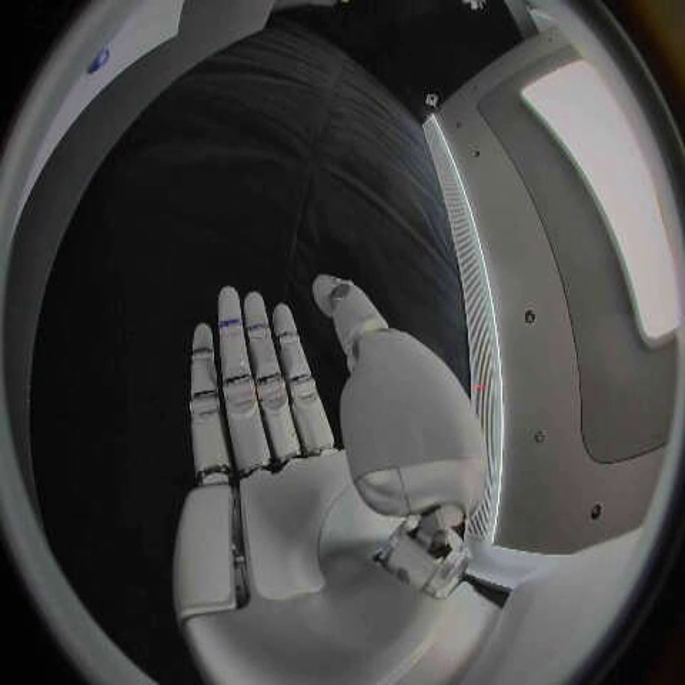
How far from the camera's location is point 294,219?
2.093 ft

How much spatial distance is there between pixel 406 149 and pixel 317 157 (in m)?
1.380

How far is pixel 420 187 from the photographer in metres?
1.465

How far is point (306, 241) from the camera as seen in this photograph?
65.4 cm

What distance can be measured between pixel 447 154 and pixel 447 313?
77.33 inches

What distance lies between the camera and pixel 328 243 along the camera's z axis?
716 millimetres

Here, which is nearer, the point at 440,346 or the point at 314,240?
the point at 314,240

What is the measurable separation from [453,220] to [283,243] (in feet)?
6.475

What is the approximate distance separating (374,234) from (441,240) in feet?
3.182

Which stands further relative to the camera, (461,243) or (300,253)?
(461,243)

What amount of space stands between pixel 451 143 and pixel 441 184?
54.1cm

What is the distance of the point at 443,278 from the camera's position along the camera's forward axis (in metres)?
1.303

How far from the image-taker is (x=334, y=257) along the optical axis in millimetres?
719

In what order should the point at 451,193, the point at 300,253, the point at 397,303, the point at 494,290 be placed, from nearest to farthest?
the point at 300,253
the point at 397,303
the point at 494,290
the point at 451,193

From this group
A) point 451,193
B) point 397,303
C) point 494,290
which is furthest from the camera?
point 451,193

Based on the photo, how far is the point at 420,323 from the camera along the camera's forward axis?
3.259ft

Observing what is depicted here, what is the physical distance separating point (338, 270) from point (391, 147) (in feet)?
4.376

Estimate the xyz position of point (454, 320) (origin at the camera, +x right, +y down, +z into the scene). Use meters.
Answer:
(0.873, -0.130, 1.290)

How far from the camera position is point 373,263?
0.849m

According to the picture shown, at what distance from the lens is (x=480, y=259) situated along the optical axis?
1.404m

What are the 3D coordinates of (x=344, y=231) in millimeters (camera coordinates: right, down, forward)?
(29, -378, 778)

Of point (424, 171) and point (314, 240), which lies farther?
point (424, 171)

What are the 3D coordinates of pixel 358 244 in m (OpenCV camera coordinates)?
(0.093, -0.346, 0.815)
